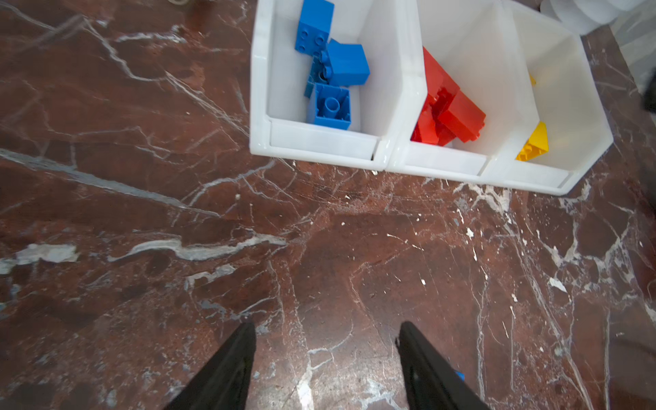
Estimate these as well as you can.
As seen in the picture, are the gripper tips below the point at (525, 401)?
no
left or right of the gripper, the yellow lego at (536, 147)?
right
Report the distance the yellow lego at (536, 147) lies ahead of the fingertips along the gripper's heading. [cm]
21.3cm
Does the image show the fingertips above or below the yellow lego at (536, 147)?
below
